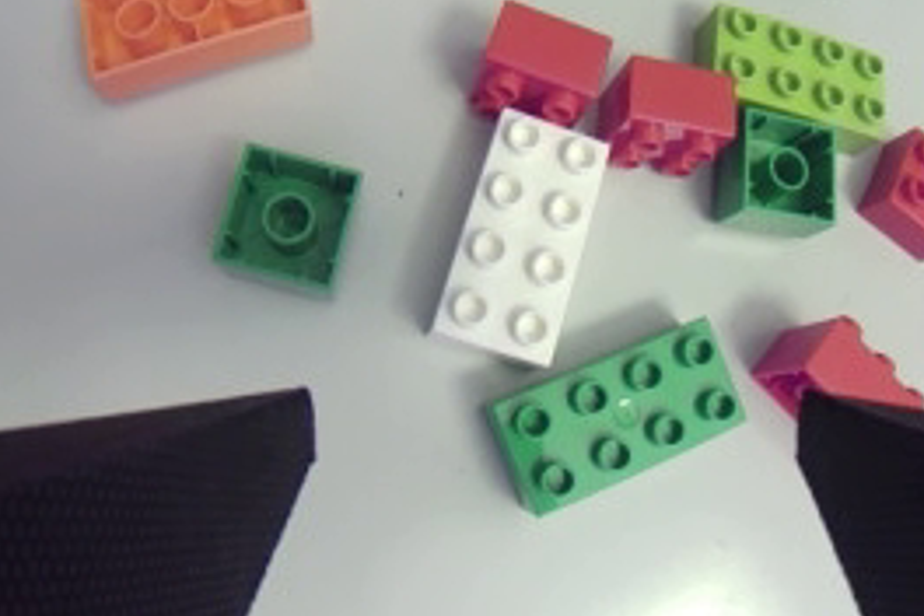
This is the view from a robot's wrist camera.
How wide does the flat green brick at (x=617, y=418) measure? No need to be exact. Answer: 31 mm
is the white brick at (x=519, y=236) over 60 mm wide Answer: nope
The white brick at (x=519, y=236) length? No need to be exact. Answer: 62 mm
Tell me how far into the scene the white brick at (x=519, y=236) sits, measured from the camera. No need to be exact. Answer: 205 mm
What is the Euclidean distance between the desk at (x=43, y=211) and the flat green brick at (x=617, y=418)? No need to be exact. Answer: 169 mm
